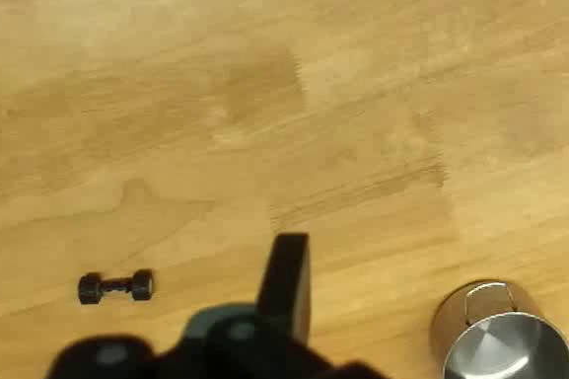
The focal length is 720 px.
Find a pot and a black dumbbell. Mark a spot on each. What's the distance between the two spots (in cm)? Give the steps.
Pot: pixel (508, 369), depth ~ 57.1 cm
Black dumbbell: pixel (115, 286), depth ~ 52.7 cm
Difference in the image plane ~ 30.3 cm
Depth difference = 57.1 - 52.7 = 4.4 cm
Straight-line distance = sqrt(difference in the image plane**2 + depth difference**2) = sqrt(30.3**2 + 4.4**2) = 30.6 cm
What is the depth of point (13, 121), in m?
0.50
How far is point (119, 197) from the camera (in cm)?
51.7
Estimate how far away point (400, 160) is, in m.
0.53
